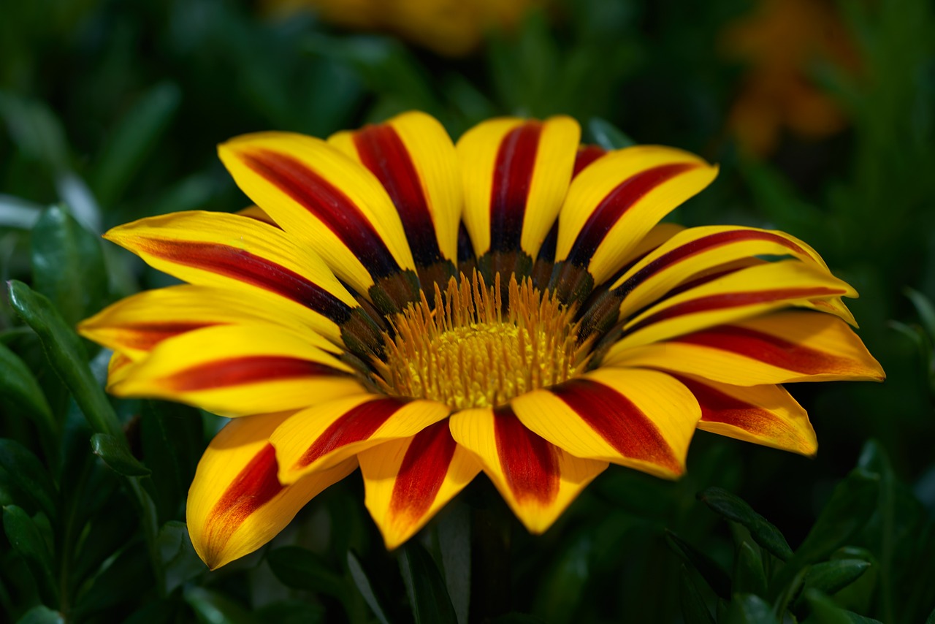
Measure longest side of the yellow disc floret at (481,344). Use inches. Estimated 0.9 in.
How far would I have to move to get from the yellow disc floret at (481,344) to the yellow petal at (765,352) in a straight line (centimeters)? I get 3.9 cm.
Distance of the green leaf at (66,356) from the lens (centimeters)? About 14.2 cm.
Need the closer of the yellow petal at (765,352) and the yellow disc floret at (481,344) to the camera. Closer: the yellow petal
